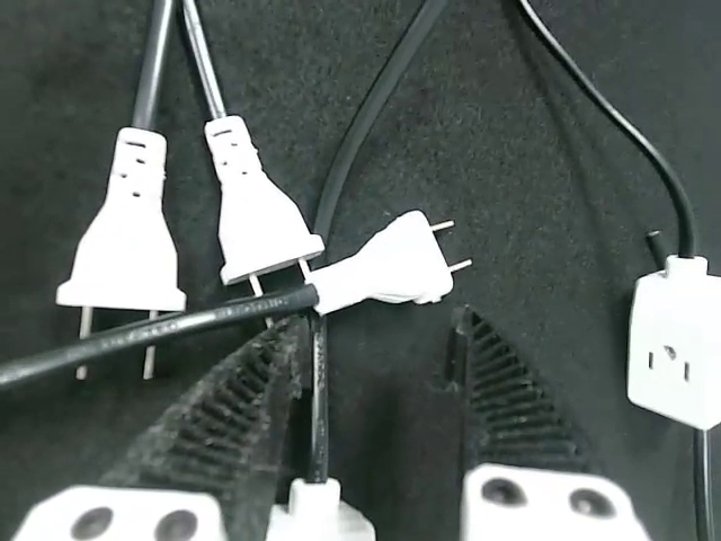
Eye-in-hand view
Tell me the distance between the camera and the point at (259, 45). Measure in centimetres. Answer: about 13.2 cm
From the camera, how far is the point at (539, 319) in centimetres? Answer: about 17.1 cm
How far does the camera sit from the point at (147, 478) in centimetres? Answer: about 8.2 cm
